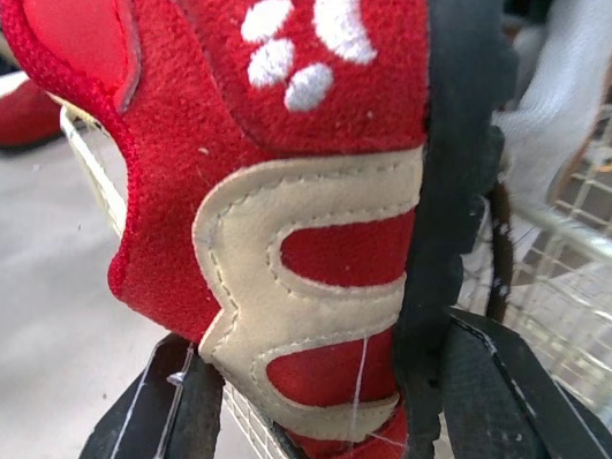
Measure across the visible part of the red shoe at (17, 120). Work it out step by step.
Physical span: about 5.5 cm
Endpoints: (2, 96), (35, 147)
Apparent span = sqrt((35 - 2)^2 + (147 - 96)^2) = 61 px
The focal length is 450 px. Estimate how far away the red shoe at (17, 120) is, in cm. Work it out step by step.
Depth = focal length * physical span / apparent span = 450 * 5.5 / 61 = 40.6 cm
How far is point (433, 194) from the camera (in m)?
0.071
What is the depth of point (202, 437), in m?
0.082
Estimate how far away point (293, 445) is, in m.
0.100
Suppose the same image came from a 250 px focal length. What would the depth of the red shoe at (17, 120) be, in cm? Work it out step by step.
Depth = focal length * physical span / apparent span = 250 * 5.5 / 61 = 22.5 cm
